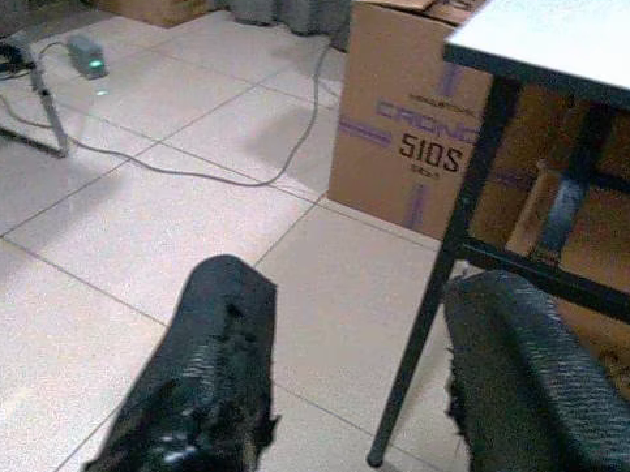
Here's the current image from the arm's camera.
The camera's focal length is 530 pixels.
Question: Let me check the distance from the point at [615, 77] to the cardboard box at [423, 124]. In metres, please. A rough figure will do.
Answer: My estimate is 0.75 m.

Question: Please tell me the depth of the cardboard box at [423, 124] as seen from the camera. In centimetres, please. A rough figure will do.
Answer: Its depth is about 116 cm.

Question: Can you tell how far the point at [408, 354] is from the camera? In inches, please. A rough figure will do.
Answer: 28 in from the camera.

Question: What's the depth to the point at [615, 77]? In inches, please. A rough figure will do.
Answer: Roughly 17 in from the viewpoint.

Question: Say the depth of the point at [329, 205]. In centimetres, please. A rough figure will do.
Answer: 140 cm or so.

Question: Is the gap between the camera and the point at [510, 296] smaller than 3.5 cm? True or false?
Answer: false

